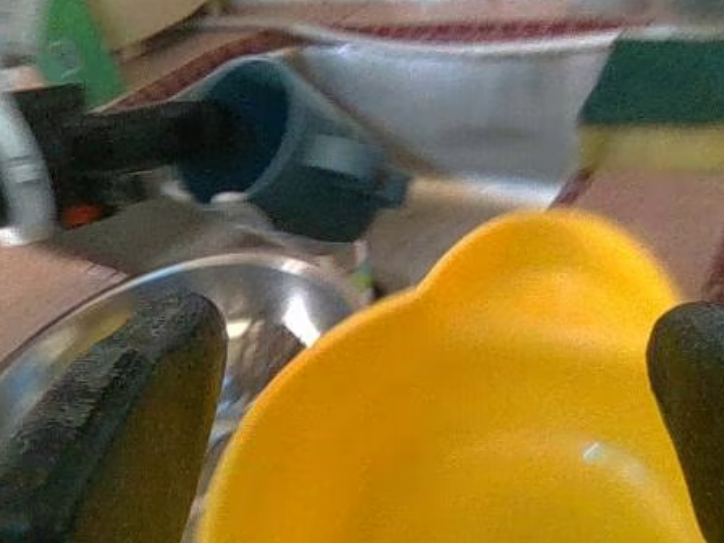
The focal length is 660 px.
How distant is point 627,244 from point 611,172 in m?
0.16

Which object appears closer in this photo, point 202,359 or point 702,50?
point 202,359

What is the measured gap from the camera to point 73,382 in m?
0.07

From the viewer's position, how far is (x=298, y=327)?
235mm

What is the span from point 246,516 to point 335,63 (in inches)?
20.22

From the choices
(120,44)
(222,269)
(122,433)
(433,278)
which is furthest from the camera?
(120,44)

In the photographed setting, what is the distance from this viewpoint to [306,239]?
0.33 meters

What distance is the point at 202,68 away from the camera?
1.949ft

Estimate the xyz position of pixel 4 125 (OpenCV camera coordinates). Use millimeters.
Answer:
(-137, -56, 255)

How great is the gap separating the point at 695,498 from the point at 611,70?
0.28 m

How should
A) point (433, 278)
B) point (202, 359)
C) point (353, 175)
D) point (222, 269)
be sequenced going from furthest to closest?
point (353, 175)
point (222, 269)
point (433, 278)
point (202, 359)

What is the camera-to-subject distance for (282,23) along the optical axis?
61.3 centimetres

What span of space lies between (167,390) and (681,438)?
0.07 metres

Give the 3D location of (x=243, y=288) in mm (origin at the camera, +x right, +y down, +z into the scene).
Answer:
(-44, 6, 247)

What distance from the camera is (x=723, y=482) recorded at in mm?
78

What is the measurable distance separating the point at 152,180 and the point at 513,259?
21.5 centimetres

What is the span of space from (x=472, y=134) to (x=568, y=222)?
405 mm

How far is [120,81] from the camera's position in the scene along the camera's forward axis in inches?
22.24

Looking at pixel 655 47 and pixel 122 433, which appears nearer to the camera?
pixel 122 433

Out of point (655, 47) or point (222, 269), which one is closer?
point (222, 269)

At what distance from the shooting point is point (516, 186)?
0.53 meters

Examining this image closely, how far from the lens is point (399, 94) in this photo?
55.3cm

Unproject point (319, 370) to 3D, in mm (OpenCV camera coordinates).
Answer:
(-8, 19, 127)
